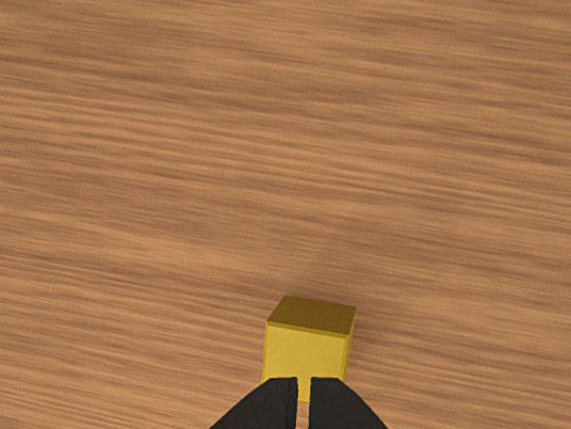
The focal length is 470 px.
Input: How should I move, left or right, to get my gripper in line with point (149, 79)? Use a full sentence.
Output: Compared with the jaws, point (149, 79) is off to the left.
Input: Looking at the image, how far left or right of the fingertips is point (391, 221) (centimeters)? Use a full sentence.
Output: The side offset from the fingertips to point (391, 221) works out to 3.3 centimeters right.
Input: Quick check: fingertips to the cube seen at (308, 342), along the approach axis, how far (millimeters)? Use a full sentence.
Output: For the fingertips to be even with the cube seen at (308, 342), the arm must advance 41 millimeters.
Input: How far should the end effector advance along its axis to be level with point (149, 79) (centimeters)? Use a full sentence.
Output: The along-axis distance from the fingertips to point (149, 79) works out to 11.9 centimeters.
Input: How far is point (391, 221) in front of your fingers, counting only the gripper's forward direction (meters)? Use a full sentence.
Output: The forward distance from the fingertips along the gripper's pointing direction to point (391, 221) is 0.084 meters.
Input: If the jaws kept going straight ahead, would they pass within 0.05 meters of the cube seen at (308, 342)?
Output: Yes
